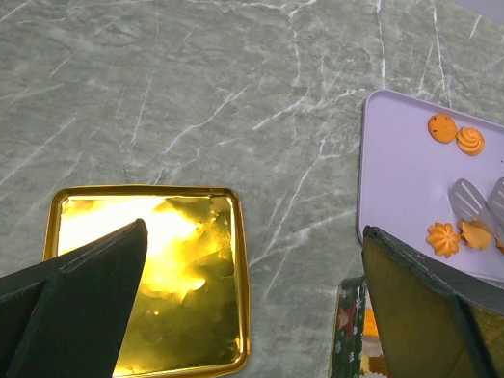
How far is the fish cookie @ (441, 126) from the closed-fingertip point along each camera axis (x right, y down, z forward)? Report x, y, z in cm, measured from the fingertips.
23.8, -9.9, 35.4
